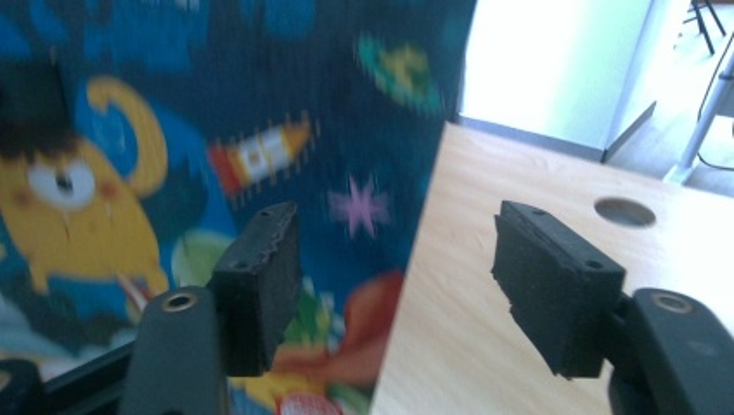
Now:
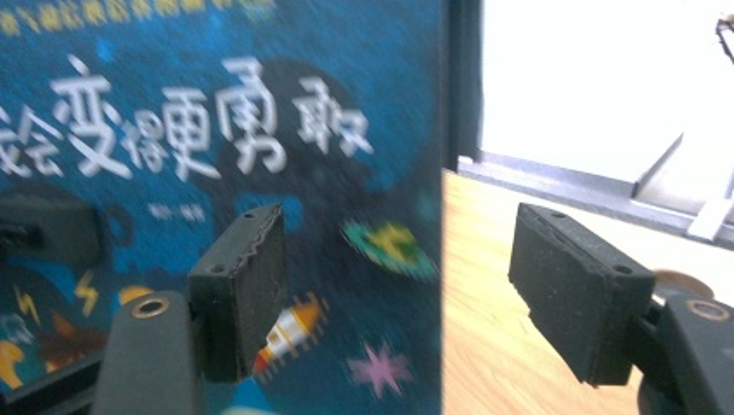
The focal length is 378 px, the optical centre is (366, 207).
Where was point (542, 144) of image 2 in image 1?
[520, 110]
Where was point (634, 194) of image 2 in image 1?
[604, 161]
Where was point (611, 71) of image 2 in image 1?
[591, 37]
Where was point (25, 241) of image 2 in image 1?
moved
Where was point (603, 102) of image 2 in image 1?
[581, 69]
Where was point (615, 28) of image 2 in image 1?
out of view
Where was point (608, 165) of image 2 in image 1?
[582, 132]
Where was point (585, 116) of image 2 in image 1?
[563, 83]
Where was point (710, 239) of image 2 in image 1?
hidden
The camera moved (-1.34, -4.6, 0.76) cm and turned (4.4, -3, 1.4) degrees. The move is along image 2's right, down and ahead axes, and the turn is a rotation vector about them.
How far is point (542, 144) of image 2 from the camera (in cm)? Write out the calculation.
Same point in image 1: (520, 110)
Lens distortion: small
Without the rotation = (520, 110) rotated by (-4.4, 3, -1.4) degrees = (539, 135)
Shift in y = 135 - 144 = -9 px, too small to triangulate
Depth by eye ≈ 180.6 cm
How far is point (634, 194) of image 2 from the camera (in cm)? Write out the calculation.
Same point in image 1: (604, 161)
Lens distortion: small
Without the rotation = (604, 161) rotated by (-4.4, 3, -1.4) degrees = (630, 183)
Shift in y = 183 - 194 = -11 px
Pixels from centre = 183 - 207 = -24 px
Depth = (focal length · move down - pixels from centre · move ahead) / shift = (378 · (-4.6) - (-24) · 0.76) / (-11) = (-1738.8 - (-18.24)) / (-11) = -1720.56 / (-11) = 156.4 cm
